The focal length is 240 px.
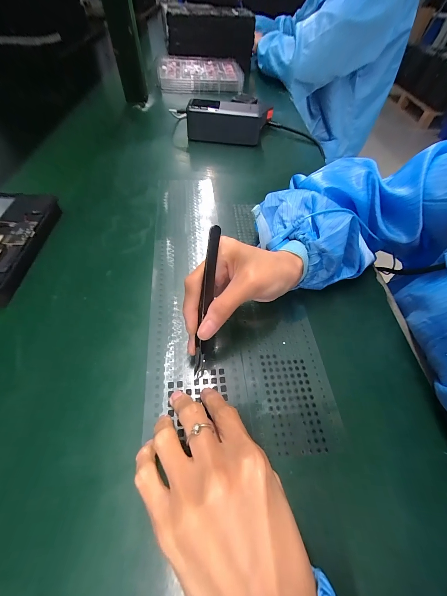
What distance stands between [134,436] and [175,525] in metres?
0.079

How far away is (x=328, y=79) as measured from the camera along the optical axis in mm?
661

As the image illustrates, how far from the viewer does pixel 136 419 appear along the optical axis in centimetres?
18.2

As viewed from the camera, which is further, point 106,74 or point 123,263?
point 106,74

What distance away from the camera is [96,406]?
186mm

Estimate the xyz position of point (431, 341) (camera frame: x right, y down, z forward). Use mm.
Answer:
(174, 36, 199)

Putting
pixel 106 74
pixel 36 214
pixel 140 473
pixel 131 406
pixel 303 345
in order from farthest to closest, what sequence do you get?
pixel 106 74 → pixel 36 214 → pixel 303 345 → pixel 131 406 → pixel 140 473

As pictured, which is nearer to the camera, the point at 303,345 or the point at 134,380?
the point at 134,380

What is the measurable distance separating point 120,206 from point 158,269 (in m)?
0.125

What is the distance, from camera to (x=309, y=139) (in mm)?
468

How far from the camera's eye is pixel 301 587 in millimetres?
101

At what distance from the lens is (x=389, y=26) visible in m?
0.615

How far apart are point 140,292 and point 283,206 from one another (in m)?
0.167

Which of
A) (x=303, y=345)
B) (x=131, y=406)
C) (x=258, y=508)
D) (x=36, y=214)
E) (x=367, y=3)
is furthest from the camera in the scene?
(x=367, y=3)

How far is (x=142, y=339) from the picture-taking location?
21.7 cm

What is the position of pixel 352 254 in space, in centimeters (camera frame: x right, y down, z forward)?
(12.8, -4.4, 23.7)

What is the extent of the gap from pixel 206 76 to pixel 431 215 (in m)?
0.630

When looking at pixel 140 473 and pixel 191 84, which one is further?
pixel 191 84

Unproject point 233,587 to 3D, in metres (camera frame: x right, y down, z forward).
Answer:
(0.004, 0.120, 0.099)

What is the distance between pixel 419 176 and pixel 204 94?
583 millimetres

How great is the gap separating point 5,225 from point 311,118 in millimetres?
883

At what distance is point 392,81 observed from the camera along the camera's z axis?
0.721 m

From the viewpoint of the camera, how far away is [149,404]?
7.34 inches
